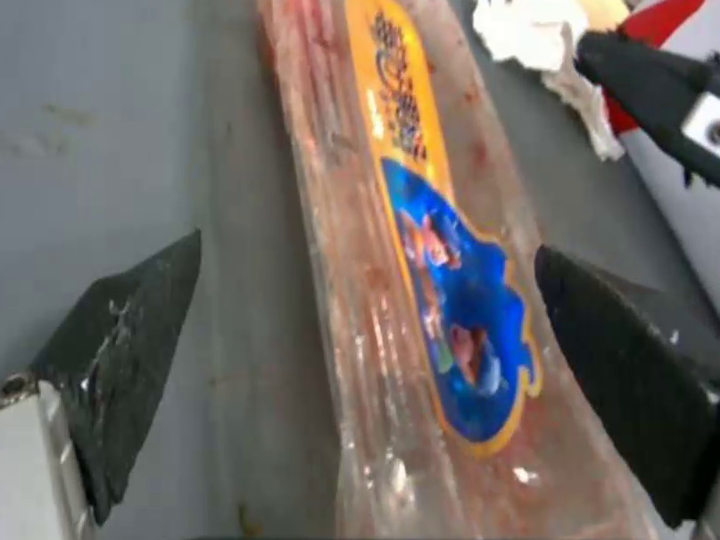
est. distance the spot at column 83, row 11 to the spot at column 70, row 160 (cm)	5.0
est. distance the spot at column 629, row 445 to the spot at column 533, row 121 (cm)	23.3
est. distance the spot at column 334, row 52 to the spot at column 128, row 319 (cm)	8.7
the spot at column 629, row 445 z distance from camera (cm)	9.2
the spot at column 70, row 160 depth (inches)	4.7
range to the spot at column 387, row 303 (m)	0.109
